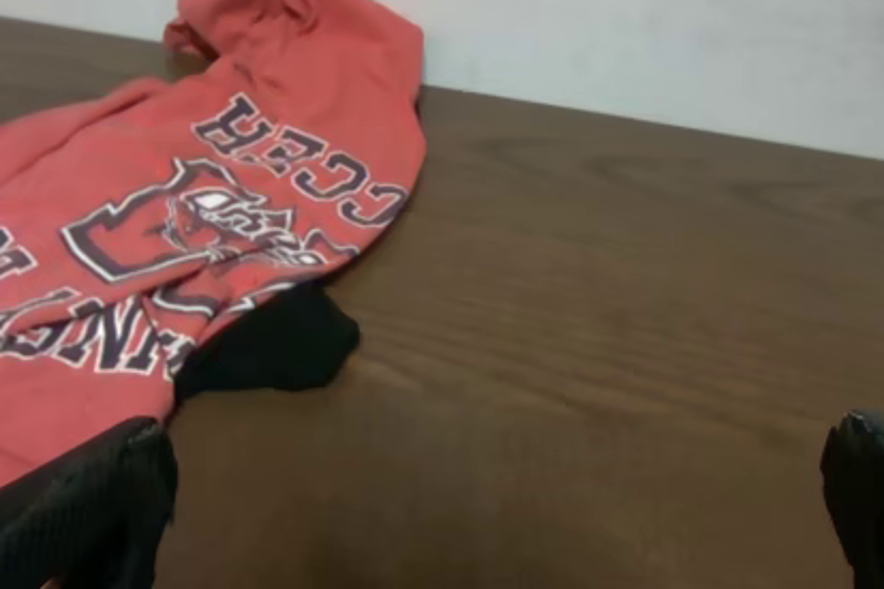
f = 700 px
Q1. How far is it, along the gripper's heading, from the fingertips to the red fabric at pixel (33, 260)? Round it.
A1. 20 cm

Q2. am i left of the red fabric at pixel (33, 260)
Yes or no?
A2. no

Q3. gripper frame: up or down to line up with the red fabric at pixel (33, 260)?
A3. down

